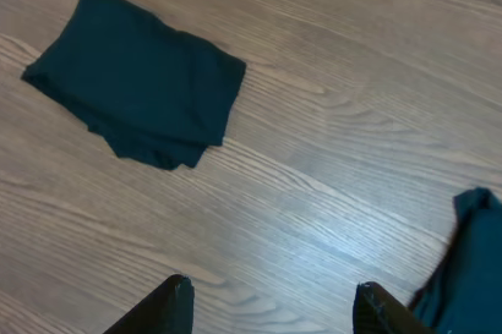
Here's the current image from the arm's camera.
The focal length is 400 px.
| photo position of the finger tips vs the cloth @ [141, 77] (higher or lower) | lower |
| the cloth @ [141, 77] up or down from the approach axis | down |
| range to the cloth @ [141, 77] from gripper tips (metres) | 0.434 |
